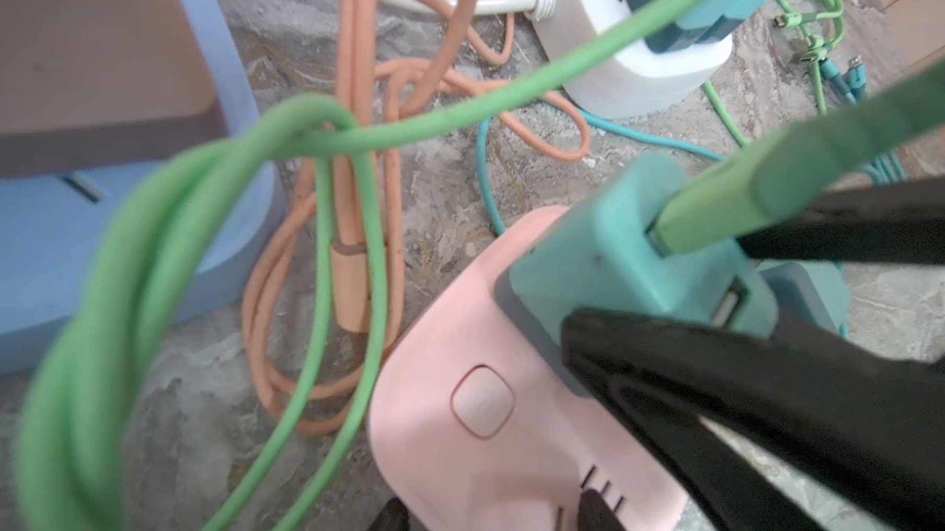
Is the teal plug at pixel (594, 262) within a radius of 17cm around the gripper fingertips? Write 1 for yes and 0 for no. 1
